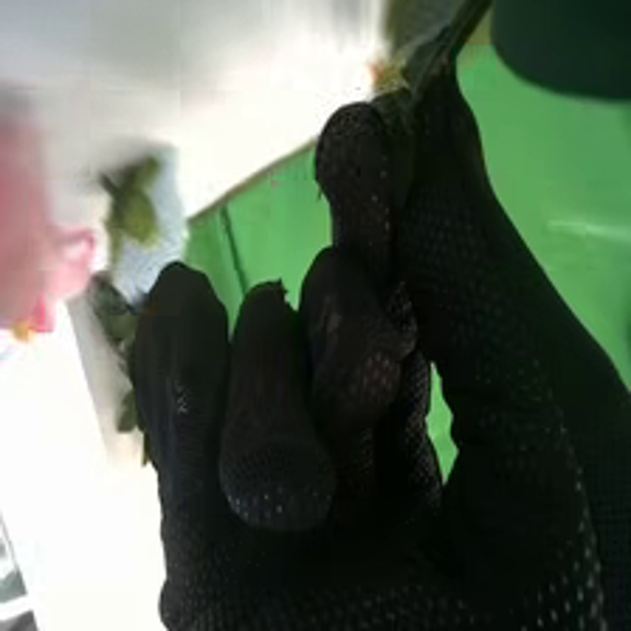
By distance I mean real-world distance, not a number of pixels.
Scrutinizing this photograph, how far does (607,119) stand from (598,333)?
383 mm

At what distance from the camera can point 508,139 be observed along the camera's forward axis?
1012 millimetres

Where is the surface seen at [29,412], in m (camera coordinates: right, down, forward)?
(-2.186, 0.423, 2.388)

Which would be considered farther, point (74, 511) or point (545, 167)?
point (74, 511)

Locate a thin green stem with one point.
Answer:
(457, 29)

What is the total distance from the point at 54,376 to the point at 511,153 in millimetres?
3079

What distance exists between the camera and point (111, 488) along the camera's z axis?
2.585 meters

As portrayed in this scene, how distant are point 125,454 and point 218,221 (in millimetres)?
2060

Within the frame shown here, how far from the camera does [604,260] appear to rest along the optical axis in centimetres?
101.4

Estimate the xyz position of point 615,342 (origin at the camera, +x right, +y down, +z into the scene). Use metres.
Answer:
(0.974, 0.053, 1.035)

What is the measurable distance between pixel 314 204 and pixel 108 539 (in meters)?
2.546

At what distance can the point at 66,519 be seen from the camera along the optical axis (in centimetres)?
247.4

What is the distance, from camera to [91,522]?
253.4cm

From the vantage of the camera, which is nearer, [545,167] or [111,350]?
[545,167]

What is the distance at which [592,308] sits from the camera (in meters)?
1.039

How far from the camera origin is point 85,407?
2.525 meters

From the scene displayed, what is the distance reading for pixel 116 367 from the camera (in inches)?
105.66

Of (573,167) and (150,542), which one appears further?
(150,542)
